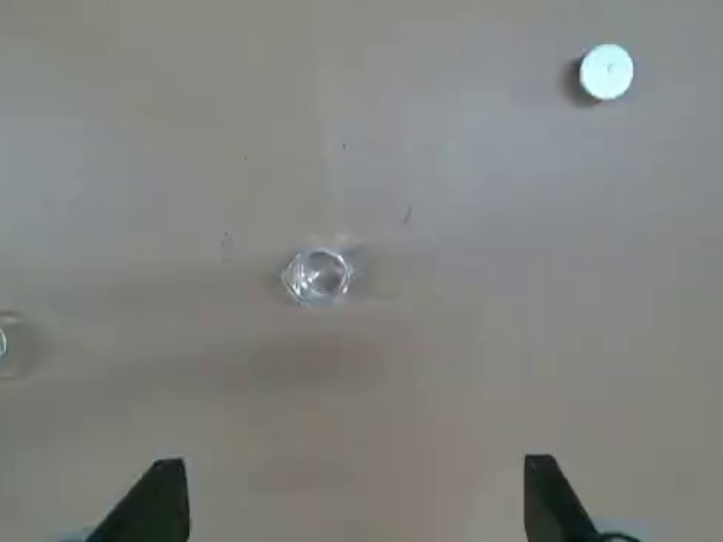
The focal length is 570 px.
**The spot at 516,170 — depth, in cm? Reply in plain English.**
Its depth is about 59.3 cm.

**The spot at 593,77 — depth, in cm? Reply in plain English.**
Its depth is about 55.2 cm.

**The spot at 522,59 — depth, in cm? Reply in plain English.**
Its depth is about 57.7 cm.

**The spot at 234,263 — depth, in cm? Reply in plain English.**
Its depth is about 62.3 cm.

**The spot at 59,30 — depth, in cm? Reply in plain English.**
Its depth is about 60.0 cm.

